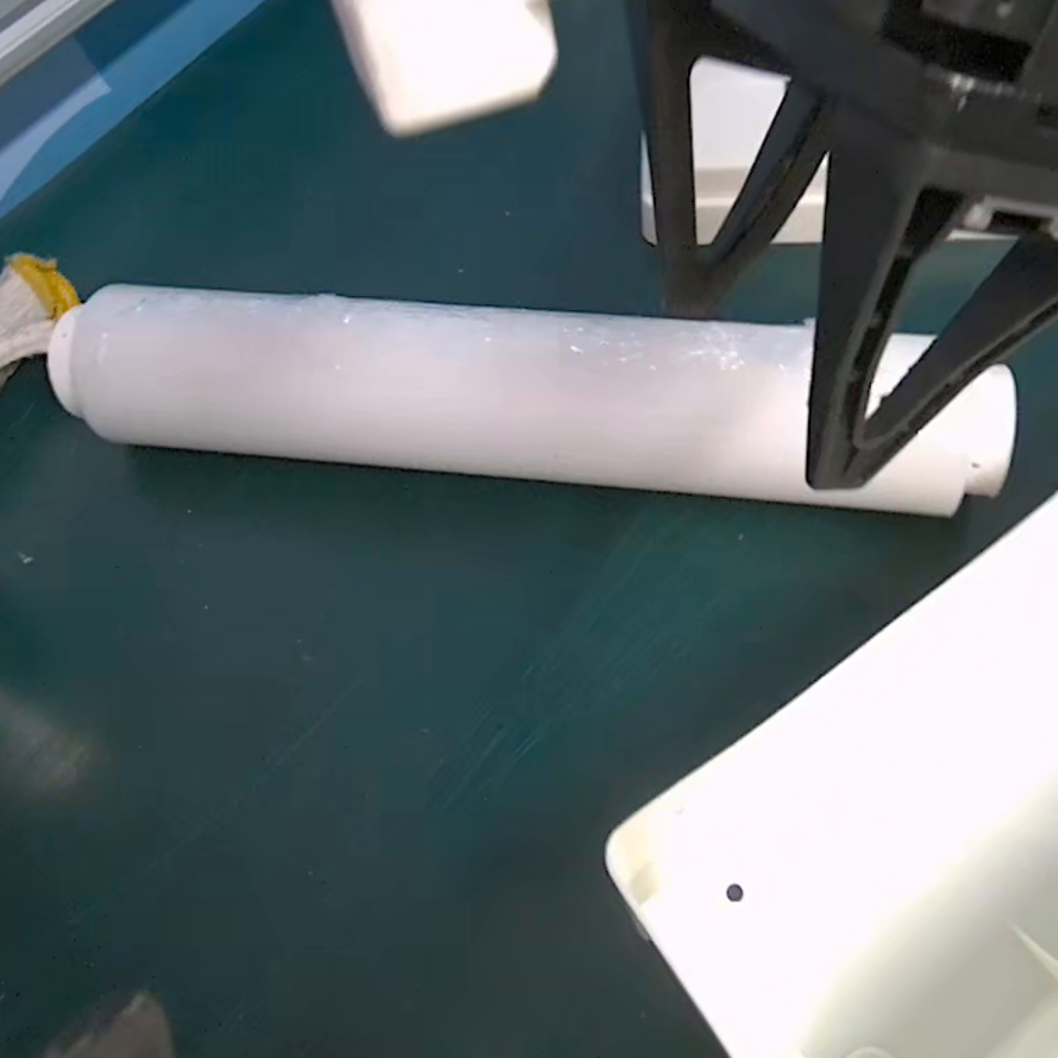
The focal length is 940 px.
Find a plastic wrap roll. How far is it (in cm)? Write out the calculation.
Location: (447, 388)
Edges: (51, 347), (1013, 433)
Span in the image = √((1013 − 51)² + (433 − 347)²) = 966 px
Real span ≈ 30.8 cm
Distance from the camera = focal length × real span ÷ span in the image = 940 × 30.8 ÷ 966 = 30.0 cm
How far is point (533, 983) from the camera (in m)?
0.249
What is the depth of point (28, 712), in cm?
29.8
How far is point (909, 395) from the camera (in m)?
0.200
